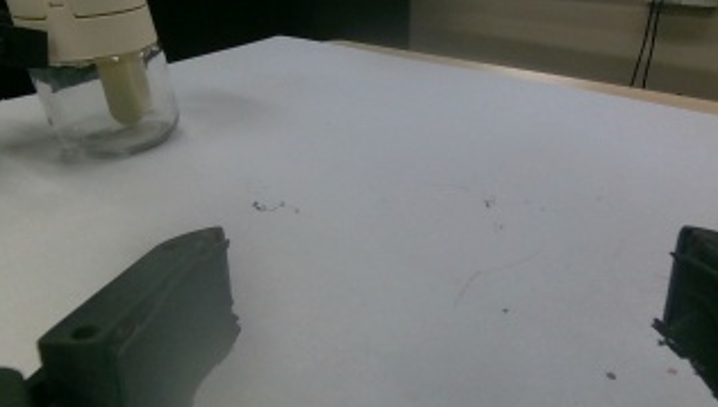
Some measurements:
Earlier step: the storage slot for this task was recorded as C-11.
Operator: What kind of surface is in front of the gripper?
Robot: A flat white tabletop
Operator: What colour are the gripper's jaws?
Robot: The gripper's jaws are very dark, close to black.
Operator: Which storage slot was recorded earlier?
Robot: Slot C-11
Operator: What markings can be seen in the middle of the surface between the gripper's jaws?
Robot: Small dark specks and faint scratches
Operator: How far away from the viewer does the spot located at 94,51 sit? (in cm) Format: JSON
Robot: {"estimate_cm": 32.5}
